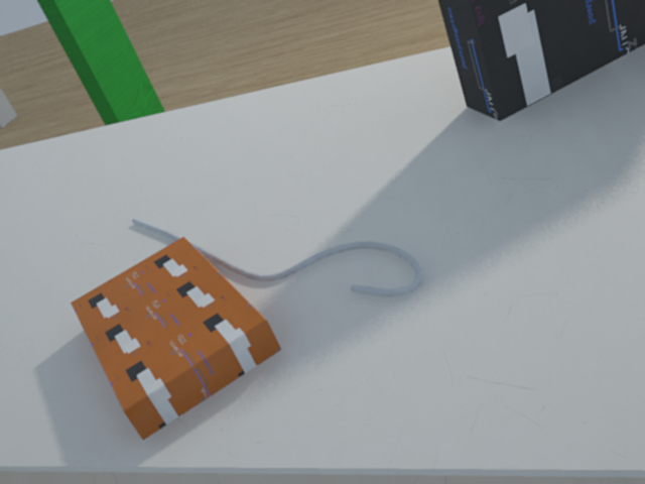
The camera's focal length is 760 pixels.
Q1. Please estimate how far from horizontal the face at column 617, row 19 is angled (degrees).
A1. 90°

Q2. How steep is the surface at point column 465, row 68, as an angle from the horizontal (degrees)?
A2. 90°

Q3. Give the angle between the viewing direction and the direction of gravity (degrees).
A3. 60°

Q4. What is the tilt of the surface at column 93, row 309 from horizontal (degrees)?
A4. 0°

